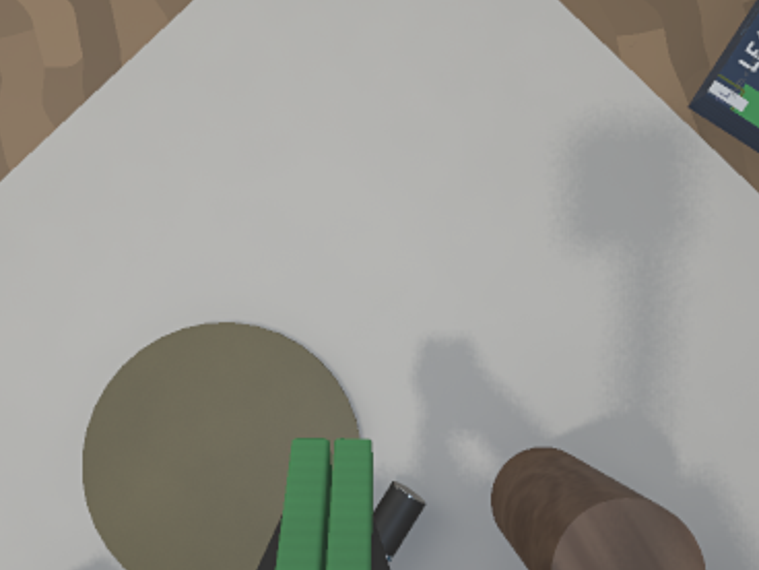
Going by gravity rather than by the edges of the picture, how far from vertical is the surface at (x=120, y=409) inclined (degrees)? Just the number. 90
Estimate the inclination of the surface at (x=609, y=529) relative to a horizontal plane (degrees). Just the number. 0
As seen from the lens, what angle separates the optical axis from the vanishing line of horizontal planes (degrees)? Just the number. 85
